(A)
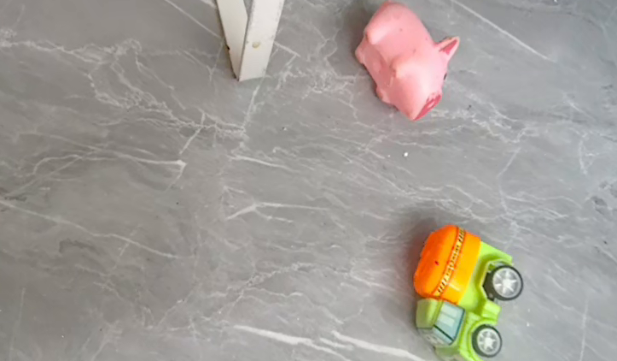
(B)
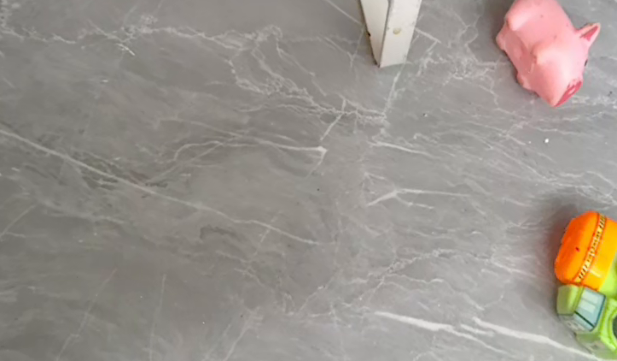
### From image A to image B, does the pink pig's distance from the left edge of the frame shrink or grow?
grow

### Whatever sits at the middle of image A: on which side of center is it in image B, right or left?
right

